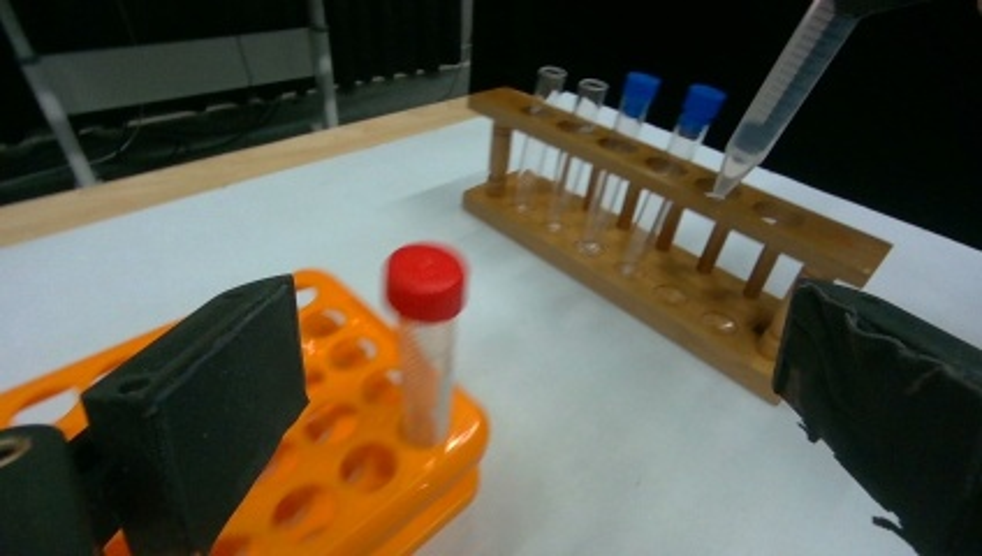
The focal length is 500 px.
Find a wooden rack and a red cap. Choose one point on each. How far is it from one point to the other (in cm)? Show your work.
Wooden rack: pixel (709, 306), depth ≈ 28.8 cm
Red cap: pixel (424, 269), depth ≈ 12.5 cm
Gap in the image plane ≈ 14.3 cm
Depth gap = 28.8 − 12.5 = 16.3 cm
Straight-line distance = √(gap in the image plane² + depth gap²) = √(14.3² + 16.3²) = 21.7 cm
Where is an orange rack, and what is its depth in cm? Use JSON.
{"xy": [355, 492], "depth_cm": 15.2}
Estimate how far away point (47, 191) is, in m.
1.463
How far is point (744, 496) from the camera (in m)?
0.213
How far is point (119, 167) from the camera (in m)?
1.575
